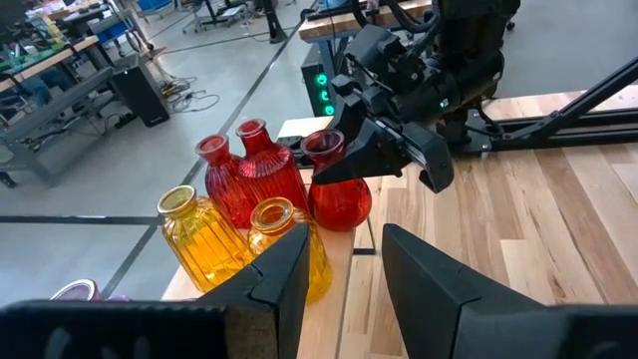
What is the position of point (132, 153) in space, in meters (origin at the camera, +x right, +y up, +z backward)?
(-1.766, 0.274, -2.999)

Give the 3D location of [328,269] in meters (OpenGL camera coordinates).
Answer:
(0.007, -0.082, -0.305)

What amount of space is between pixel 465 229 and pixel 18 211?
3.504m

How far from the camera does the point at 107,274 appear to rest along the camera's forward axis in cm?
187.0

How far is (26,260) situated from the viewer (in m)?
2.139

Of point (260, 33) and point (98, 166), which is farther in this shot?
point (260, 33)

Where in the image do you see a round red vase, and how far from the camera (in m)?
(339, 199), 0.326 m

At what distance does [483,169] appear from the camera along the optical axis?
576mm

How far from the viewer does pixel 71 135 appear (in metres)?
3.643

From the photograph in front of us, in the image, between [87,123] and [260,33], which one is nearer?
[87,123]

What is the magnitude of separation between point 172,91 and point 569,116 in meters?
4.048

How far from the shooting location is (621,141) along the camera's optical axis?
54.2 cm

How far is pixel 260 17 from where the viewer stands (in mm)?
5344

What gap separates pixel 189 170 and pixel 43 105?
1654 mm

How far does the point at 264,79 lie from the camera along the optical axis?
3600 millimetres

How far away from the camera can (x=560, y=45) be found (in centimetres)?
268.5

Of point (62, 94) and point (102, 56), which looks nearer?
point (62, 94)

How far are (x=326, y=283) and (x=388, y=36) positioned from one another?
22.1 centimetres
